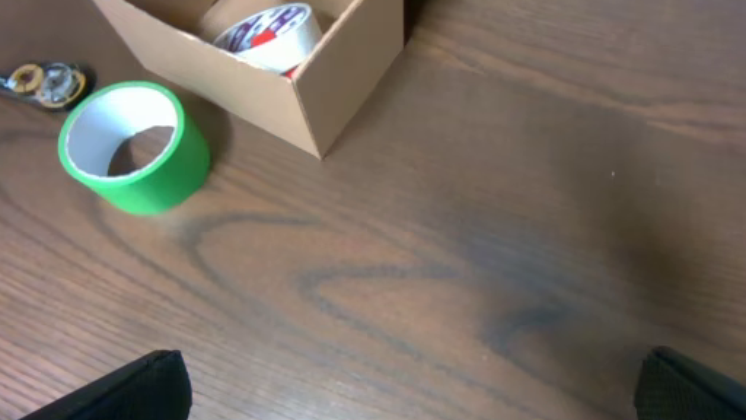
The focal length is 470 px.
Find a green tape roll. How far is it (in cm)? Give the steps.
Location: (133, 105)
Edge pixels: (87, 99), (186, 198)
Apparent span = √((186 − 87)² + (198 − 99)²) = 140 px
Real span ≈ 10.0 cm
Distance from the camera = focal length × real span ÷ apparent span = 470 × 10.0 ÷ 140 = 33.6 cm
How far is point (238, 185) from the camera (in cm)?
37.1
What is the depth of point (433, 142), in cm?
38.7
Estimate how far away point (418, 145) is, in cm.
38.6
